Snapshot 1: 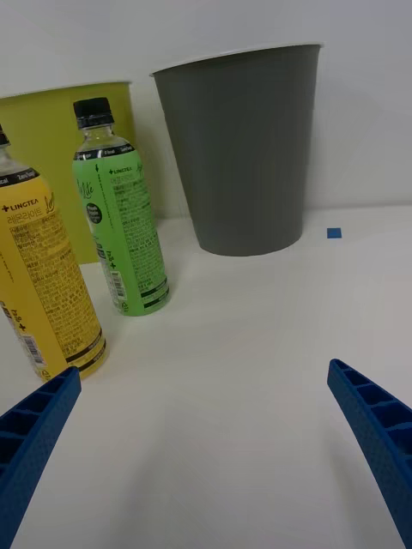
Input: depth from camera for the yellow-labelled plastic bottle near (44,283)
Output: I'd say 239 mm.
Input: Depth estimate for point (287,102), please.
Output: It's roughly 362 mm from the lens.
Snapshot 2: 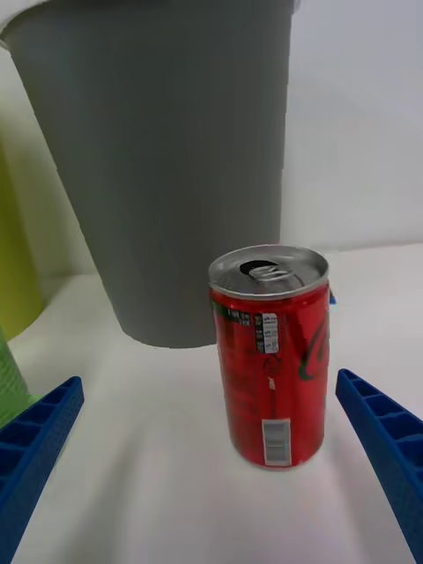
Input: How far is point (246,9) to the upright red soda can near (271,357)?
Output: They're about 184 mm apart.
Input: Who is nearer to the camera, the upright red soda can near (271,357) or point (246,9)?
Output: The upright red soda can near (271,357) is the nearer one.
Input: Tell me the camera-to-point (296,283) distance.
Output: 136 mm or so.
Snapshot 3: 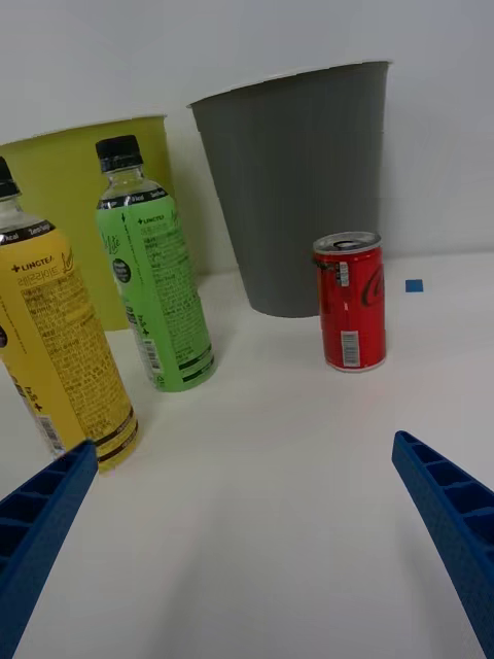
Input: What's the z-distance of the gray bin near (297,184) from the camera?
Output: That's 376 mm.
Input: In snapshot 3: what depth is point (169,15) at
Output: Close to 493 mm.
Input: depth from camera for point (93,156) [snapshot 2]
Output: Roughly 213 mm from the viewpoint.
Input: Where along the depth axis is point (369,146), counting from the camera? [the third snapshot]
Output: Point (369,146) sits about 384 mm away.
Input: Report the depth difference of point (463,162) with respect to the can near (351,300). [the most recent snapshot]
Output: It's 187 mm farther away.
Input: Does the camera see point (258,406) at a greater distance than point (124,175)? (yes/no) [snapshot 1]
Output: no
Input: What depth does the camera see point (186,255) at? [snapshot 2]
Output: Point (186,255) sits about 243 mm away.
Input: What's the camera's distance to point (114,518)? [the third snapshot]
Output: The camera is 245 mm from point (114,518).
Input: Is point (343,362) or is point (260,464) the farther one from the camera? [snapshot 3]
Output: Point (343,362).
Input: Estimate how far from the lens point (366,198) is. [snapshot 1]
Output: Point (366,198) sits about 550 mm away.
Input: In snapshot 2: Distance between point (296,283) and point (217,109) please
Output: roughly 126 mm
